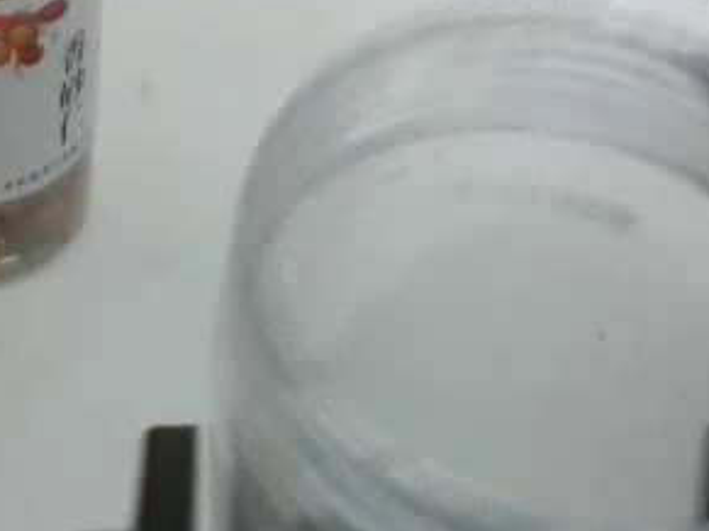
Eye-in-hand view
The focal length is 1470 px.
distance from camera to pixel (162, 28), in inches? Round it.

roughly 16 in

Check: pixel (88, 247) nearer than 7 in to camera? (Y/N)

N

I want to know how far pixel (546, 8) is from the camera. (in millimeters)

roughly 437 mm

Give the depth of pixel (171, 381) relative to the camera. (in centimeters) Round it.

roughly 34 cm

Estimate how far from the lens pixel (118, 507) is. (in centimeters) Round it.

roughly 31 cm

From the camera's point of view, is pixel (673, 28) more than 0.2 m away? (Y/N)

Y

